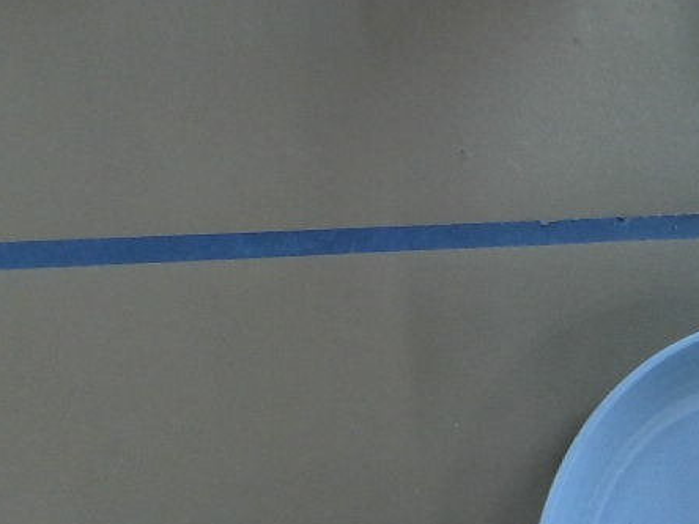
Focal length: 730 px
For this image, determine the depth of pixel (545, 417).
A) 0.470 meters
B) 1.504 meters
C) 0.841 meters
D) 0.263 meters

D) 0.263 meters

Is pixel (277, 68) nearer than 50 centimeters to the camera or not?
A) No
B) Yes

B) Yes

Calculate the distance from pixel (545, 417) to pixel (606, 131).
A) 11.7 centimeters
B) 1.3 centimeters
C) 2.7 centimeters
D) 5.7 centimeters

A) 11.7 centimeters

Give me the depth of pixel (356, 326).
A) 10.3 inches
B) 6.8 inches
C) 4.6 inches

A) 10.3 inches

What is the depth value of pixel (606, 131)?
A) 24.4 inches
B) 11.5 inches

B) 11.5 inches

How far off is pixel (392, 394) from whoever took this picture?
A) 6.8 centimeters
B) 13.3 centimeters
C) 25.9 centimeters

C) 25.9 centimeters

